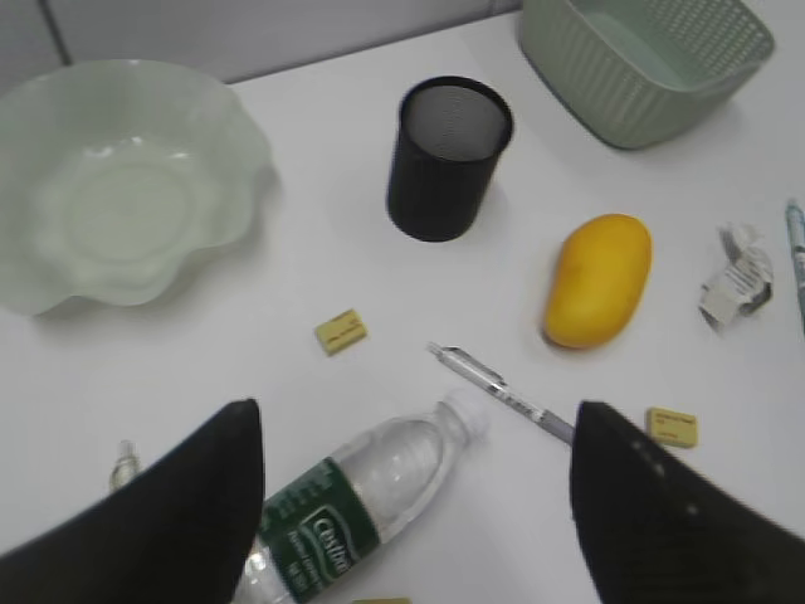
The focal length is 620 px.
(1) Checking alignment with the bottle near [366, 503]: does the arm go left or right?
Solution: left
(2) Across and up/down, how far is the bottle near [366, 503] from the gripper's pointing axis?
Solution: 2.3 centimetres to the left, 16.6 centimetres down
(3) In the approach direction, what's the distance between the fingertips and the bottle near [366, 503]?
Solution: 17.4 centimetres
